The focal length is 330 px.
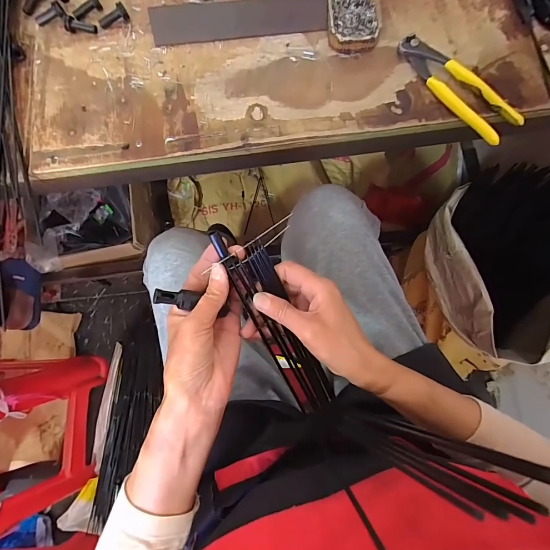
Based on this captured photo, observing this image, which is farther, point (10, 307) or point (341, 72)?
point (10, 307)

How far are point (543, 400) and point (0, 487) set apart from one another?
1534mm

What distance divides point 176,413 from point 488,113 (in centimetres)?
44.9

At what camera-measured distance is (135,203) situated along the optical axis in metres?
0.923

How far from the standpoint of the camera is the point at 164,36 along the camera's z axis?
0.409m

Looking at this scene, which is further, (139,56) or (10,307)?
(10,307)

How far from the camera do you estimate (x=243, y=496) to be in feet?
1.267

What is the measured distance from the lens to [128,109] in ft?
1.319

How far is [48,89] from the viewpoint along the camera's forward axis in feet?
1.350

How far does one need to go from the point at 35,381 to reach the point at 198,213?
2.195 feet

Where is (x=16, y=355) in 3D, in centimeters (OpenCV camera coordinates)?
(-85.0, 26.6, 107.9)

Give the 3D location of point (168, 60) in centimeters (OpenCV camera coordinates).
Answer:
(-13.4, -27.0, 41.2)

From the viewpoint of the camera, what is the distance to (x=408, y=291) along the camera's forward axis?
0.894 meters

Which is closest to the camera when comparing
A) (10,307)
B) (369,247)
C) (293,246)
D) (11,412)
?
(369,247)

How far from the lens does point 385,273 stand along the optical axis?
442 mm

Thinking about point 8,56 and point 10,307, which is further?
point 10,307

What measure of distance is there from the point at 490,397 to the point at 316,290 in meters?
0.932

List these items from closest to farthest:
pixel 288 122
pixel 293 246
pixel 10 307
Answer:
pixel 288 122, pixel 293 246, pixel 10 307

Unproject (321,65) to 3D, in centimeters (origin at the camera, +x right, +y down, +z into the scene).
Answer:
(5.8, -25.7, 40.2)

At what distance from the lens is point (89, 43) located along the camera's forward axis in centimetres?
42.1

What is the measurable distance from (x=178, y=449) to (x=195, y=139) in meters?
0.330

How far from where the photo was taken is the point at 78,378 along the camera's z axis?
3.135ft

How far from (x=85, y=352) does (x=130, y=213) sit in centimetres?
50.0
